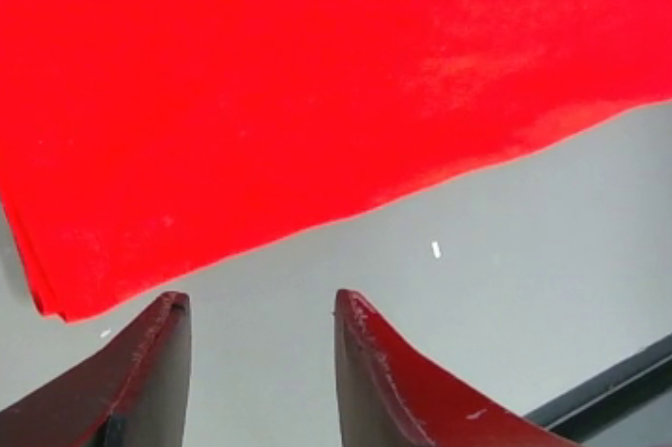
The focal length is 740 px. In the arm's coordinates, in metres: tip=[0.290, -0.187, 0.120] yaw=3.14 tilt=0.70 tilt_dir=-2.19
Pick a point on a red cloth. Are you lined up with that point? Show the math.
Red cloth: at (205, 74)
Going straight down, the gripper lands at: (125, 186)
Offset right in the image ≈ 0.029 m
Offset up in the image ≈ 0.034 m
Image right, in the arm's axes = (cos(yaw), sin(yaw)) = (cos(3.14), sin(3.14)) = (-1.000, 0.002)
Image up, in the arm's axes = (-sin(yaw), cos(yaw)) = (-0.002, -1.000)
Move = offset right * image right + offset up * image up = 0.029 * (-1.000, 0.002) + 0.034 * (-0.002, -1.000) = (-0.029, -0.034) m
Goal = tip + move = (0.290, -0.187) + (-0.029, -0.034) = (0.261, -0.221) m
Length of the move = sqrt((-0.029)^2 + (-0.034)^2) = 0.045 m
Lined up (within 0.02 m)? 0.045 >= 0.02, so no
